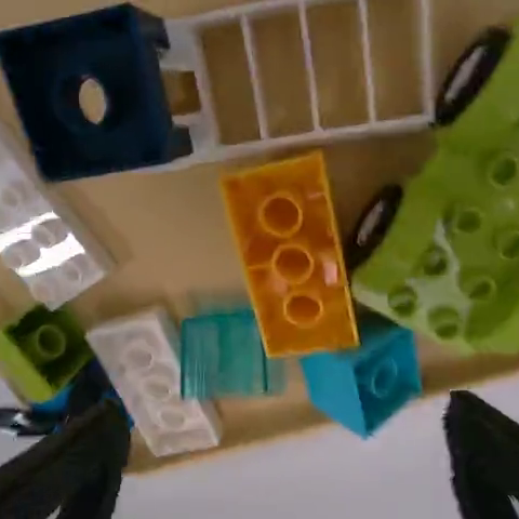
the orange brick at <293, 260> len (metres): 0.06
the orange brick at <293, 260> physical width (metres): 0.03
distance camera to the orange brick at <293, 260> (metres): 0.13
